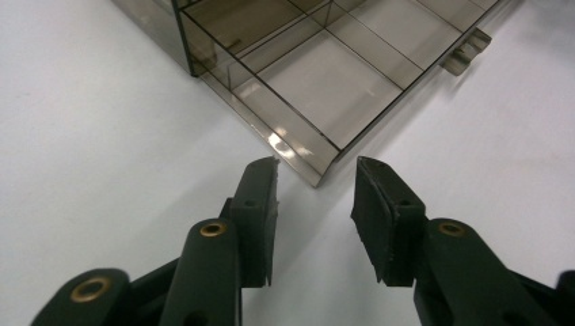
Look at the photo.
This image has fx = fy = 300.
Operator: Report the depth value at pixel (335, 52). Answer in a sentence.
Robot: Measured from the camera, pixel (335, 52) is 17.1 cm away.
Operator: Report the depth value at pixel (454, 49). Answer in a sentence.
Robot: Measured from the camera, pixel (454, 49) is 15.1 cm away.
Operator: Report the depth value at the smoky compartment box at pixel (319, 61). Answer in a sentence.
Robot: Measured from the camera, the smoky compartment box at pixel (319, 61) is 16.6 cm away.
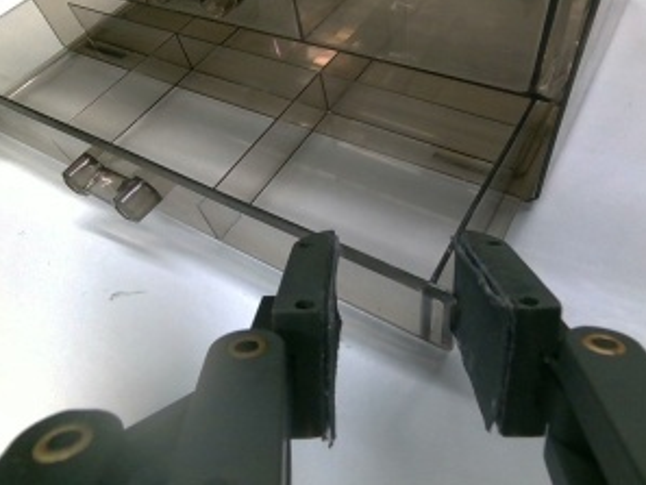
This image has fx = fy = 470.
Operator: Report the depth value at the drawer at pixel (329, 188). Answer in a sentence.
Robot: Measured from the camera, the drawer at pixel (329, 188) is 16.2 cm away.
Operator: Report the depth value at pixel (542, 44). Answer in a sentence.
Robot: Measured from the camera, pixel (542, 44) is 10.6 cm away.
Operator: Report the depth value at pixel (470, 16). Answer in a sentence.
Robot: Measured from the camera, pixel (470, 16) is 11.2 cm away.
